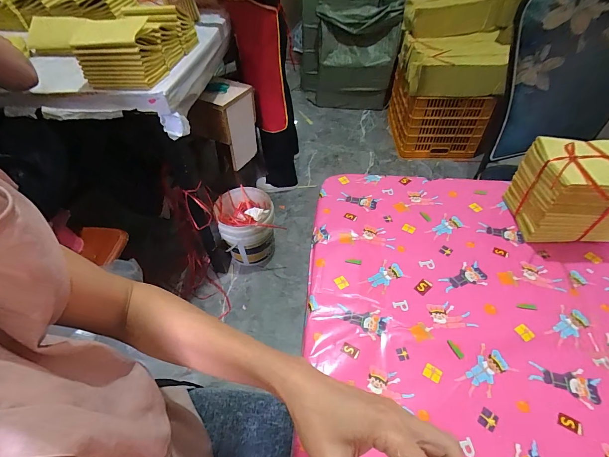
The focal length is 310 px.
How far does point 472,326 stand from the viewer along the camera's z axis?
1.440 feet

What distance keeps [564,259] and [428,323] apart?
27.2 centimetres

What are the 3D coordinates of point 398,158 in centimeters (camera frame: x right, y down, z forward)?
(56.0, -42.0, 186.8)

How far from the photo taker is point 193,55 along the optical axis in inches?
38.18

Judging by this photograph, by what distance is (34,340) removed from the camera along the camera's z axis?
0.721 feet

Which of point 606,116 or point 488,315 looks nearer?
point 488,315

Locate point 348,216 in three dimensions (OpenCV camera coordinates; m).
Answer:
(0.082, -0.023, 0.582)

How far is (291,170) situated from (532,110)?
3.880 ft

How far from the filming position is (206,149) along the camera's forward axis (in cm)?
177.1

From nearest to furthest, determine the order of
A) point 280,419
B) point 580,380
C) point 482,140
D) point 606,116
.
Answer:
point 580,380, point 280,419, point 606,116, point 482,140

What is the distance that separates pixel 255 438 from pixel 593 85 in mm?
1264

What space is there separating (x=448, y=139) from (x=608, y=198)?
1.416 meters

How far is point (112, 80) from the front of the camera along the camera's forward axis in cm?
76.3

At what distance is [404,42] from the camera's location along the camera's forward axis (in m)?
1.644

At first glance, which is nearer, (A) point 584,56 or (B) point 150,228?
(A) point 584,56

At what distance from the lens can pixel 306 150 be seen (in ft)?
6.177

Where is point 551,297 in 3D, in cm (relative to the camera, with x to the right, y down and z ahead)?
(36.7, 10.3, 46.6)

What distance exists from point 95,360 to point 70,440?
11.2cm

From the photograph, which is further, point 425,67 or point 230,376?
point 425,67

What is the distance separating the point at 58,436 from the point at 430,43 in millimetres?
1815

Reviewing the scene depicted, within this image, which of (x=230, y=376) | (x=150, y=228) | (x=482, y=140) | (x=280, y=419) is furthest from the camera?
(x=482, y=140)

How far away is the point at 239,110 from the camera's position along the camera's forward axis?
57.05 inches

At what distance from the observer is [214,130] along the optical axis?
123.7 centimetres
